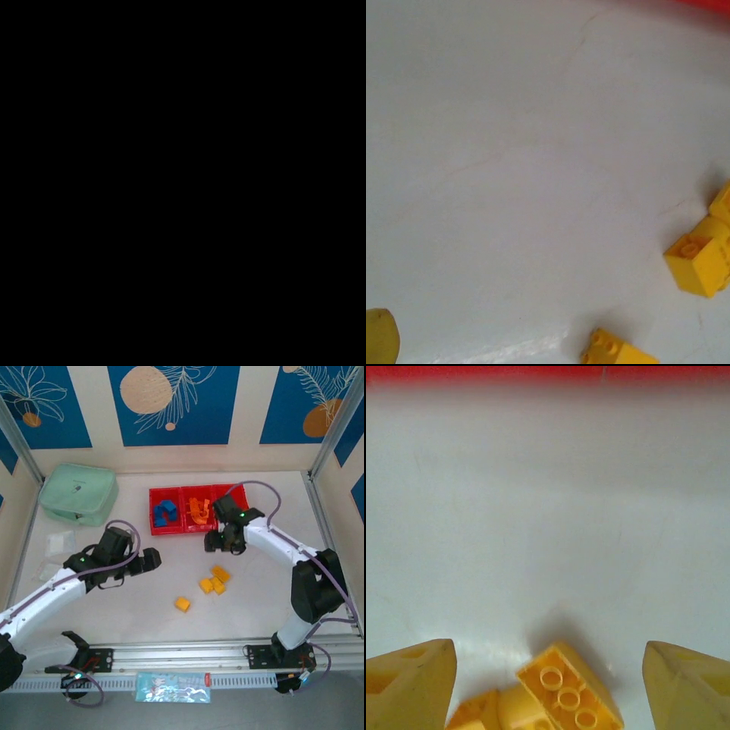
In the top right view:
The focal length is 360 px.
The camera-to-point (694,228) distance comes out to 0.308m.
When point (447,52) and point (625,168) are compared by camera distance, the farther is point (625,168).
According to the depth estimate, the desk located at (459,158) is 0.222m from the camera.
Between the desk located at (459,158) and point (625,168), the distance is 0.126m.
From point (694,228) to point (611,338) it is 0.126m.
